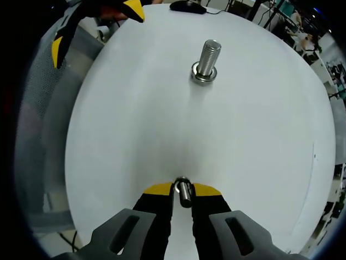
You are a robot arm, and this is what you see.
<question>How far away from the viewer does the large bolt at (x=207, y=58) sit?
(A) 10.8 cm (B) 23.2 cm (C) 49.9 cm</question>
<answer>A</answer>
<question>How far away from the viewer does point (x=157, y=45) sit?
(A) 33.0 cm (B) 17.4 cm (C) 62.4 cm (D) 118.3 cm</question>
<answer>B</answer>
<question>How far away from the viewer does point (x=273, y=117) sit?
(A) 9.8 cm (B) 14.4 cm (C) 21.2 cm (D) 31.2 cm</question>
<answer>B</answer>
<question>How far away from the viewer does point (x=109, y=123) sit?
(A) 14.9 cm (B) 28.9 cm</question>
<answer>A</answer>
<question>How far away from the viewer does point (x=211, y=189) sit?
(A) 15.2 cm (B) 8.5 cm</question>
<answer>B</answer>
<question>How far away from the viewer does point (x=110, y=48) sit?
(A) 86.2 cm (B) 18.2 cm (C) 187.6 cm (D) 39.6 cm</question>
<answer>B</answer>
